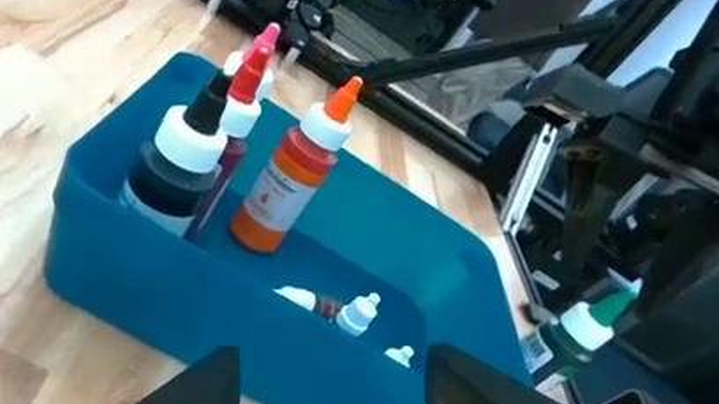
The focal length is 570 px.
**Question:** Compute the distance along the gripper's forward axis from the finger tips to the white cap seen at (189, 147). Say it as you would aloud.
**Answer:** fourteen centimetres

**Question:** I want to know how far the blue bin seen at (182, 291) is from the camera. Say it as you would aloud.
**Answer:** twenty-five centimetres

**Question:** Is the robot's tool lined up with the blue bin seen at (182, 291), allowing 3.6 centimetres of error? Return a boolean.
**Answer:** false

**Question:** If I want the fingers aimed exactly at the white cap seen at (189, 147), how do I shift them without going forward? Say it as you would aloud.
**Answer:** left by five centimetres / up by two centimetres

